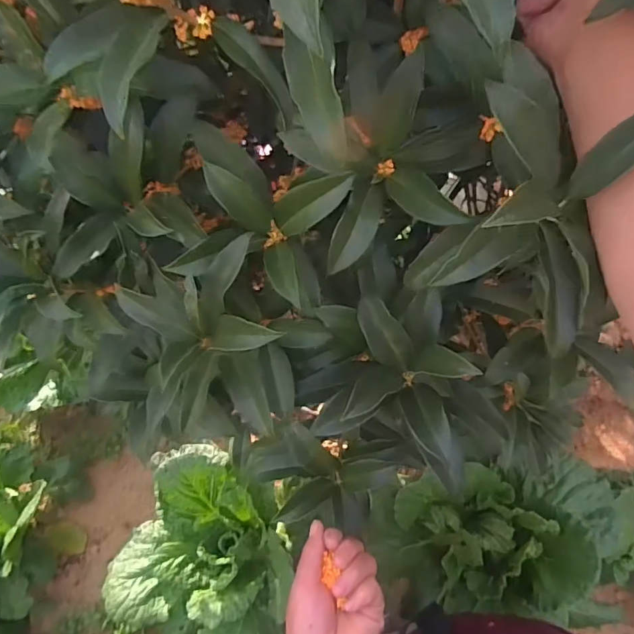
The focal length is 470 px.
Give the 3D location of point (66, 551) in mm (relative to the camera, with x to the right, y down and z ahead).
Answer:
(-662, 624, 1203)

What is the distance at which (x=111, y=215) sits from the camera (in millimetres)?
388

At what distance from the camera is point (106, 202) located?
382mm

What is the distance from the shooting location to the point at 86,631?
114.9 centimetres

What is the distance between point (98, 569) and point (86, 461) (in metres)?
0.287

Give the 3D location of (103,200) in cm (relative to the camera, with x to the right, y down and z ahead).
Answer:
(-16.5, -8.7, 38.1)

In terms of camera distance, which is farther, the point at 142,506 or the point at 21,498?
the point at 142,506

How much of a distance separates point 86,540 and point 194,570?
369 mm

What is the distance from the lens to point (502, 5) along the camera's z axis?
0.816 feet

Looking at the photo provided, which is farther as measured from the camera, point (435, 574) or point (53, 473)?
point (53, 473)

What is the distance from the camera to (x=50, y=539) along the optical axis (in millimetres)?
1200

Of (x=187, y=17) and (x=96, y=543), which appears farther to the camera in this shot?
(x=96, y=543)

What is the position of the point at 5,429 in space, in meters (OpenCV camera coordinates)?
(-0.921, 0.341, 1.390)

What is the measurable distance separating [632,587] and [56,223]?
4.778 feet

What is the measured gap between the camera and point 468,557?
94.9 cm

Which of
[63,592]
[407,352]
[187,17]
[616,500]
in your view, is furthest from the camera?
[63,592]

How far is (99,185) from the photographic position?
373 millimetres

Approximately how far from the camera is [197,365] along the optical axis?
0.419 metres

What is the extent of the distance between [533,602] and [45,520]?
3.962ft

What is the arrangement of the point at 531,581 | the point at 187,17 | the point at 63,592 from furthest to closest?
the point at 63,592 > the point at 531,581 > the point at 187,17

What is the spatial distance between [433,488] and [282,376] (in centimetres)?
70.5

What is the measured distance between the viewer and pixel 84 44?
0.293m

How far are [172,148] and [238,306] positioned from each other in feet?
0.444
